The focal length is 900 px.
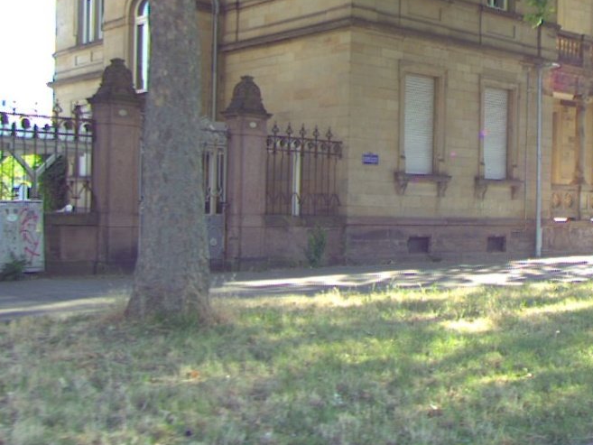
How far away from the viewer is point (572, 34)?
897 inches

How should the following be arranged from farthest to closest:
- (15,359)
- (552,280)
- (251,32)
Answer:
(251,32) > (552,280) > (15,359)

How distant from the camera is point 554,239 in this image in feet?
72.5

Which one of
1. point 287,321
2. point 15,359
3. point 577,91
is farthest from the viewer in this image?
point 577,91

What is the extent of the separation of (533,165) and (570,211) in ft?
6.99

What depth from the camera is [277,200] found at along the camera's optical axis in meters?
19.5

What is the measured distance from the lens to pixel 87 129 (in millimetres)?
14543

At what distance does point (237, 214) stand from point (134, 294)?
7.58 m

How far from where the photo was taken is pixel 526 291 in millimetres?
12659

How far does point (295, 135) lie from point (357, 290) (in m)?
6.91

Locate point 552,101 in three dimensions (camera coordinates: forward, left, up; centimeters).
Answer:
(2511, -730, 330)

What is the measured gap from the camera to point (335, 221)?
17.6 m

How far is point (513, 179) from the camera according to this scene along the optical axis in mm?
20758

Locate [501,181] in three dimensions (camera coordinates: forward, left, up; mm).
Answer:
(20697, -4798, 918)

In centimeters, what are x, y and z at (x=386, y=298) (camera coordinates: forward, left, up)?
(1106, -113, -90)

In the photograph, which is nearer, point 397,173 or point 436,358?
point 436,358

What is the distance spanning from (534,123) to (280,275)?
965 cm

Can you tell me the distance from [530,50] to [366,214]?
20.9ft

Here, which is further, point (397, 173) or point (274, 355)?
point (397, 173)

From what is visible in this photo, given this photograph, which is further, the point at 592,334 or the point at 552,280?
the point at 552,280

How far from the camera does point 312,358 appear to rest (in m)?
7.37

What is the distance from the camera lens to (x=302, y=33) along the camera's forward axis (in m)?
18.8

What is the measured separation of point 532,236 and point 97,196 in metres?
11.3
